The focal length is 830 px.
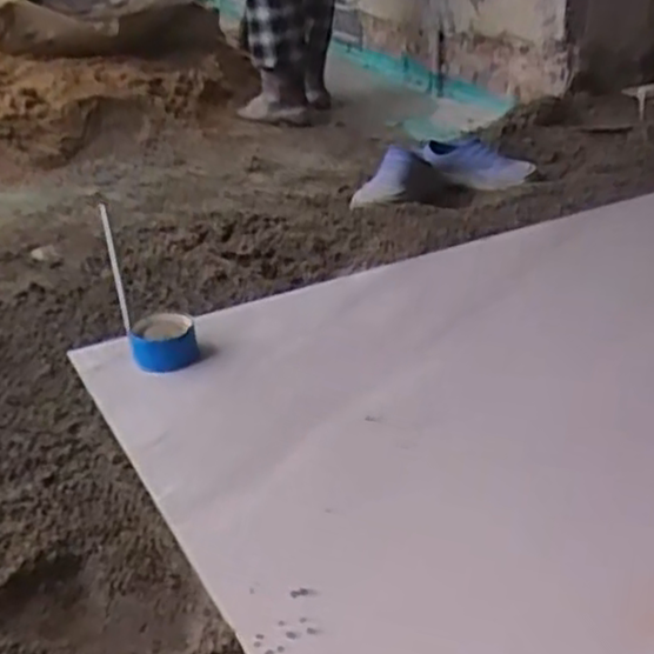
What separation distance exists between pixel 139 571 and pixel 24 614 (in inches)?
3.90

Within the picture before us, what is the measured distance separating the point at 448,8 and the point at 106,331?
1373 mm

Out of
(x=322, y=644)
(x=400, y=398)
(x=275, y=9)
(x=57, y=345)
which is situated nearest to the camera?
(x=322, y=644)

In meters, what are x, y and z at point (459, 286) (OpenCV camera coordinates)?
(0.183, -0.055, 1.140)

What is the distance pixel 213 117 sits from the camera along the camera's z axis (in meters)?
2.084

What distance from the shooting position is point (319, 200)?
1641mm

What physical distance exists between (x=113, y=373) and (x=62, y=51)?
135.3 centimetres

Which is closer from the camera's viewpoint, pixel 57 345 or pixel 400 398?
pixel 400 398

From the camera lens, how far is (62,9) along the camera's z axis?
204.7 centimetres

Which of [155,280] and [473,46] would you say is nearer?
[155,280]

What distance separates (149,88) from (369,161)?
0.578 m

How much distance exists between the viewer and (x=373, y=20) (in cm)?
237.7

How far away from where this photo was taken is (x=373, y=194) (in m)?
1.495

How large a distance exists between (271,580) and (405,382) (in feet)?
1.041

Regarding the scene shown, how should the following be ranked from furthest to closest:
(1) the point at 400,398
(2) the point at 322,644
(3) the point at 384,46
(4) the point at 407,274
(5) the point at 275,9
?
(3) the point at 384,46 → (5) the point at 275,9 → (4) the point at 407,274 → (1) the point at 400,398 → (2) the point at 322,644

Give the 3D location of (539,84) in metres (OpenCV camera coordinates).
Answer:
(0.495, -0.563, 1.935)

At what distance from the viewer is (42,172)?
1.858 meters

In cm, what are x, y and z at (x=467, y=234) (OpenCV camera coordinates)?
(21.8, -14.2, 127.9)

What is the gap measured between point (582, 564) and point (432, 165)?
1.014 m

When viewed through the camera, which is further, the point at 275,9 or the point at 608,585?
the point at 275,9

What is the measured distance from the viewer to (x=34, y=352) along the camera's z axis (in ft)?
3.375

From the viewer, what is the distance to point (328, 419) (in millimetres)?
867

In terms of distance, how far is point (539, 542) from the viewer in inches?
28.65
